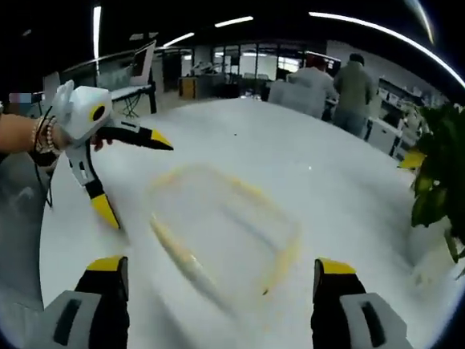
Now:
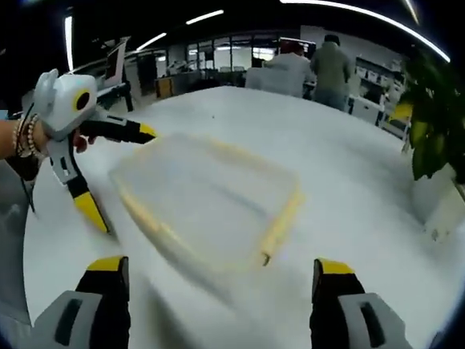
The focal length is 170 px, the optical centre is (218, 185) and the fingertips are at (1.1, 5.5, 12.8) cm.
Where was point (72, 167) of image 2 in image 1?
[90, 171]
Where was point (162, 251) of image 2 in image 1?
[180, 267]
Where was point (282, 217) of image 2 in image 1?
[284, 257]
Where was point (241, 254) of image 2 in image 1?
[248, 281]
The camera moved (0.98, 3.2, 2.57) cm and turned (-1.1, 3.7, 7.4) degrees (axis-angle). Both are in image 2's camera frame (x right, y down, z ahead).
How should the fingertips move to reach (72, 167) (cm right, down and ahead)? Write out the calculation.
In image 1: (90, 171)
Lens distortion: too large to triangulate
Estimated depth ≈ 14.1 cm
Right of the camera ≈ -16.8 cm
Down from the camera ≈ -2.1 cm
From the fingertips = (right, down, depth) − fingertips = (-16.8, -2.1, 14.1) − (1.1, 5.5, 12.8) = (-17.9, -7.6, 1.3) cm
Between the fingers? no
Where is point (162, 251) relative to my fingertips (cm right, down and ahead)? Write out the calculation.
In image 1: (180, 267)
Lens distortion: too large to triangulate
Estimated depth ≈ 15.9 cm
Right of the camera ≈ -5.7 cm
Down from the camera ≈ 6.8 cm
From the fingertips = (right, down, depth) − fingertips = (-5.7, 6.8, 15.9) − (1.1, 5.5, 12.8) = (-6.8, 1.3, 3.1) cm
Between the fingers? no
